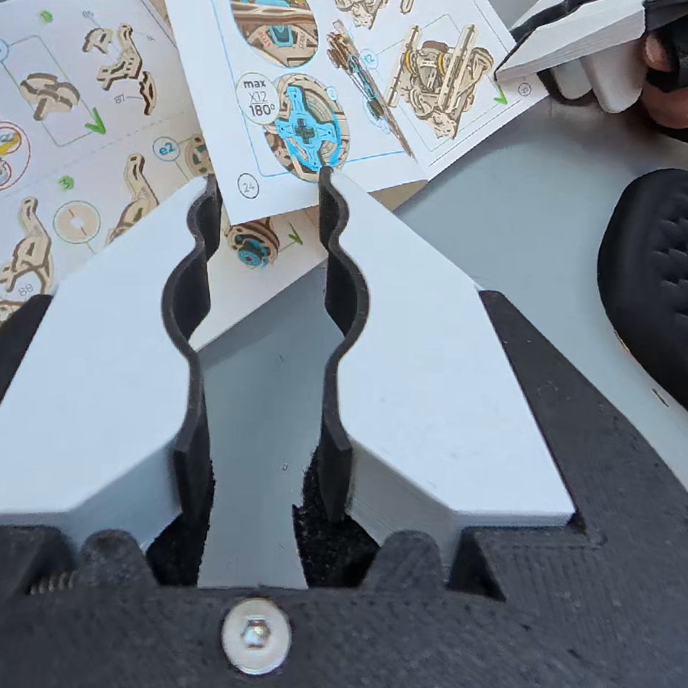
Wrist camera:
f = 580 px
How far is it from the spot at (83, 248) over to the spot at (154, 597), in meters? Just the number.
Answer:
0.150
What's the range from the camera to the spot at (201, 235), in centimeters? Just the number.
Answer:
10.9
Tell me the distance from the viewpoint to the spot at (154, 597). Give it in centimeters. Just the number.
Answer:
5.7
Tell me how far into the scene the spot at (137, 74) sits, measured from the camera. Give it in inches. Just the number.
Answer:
7.6
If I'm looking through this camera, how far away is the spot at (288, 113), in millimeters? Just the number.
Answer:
146
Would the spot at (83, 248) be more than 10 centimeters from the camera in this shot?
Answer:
yep
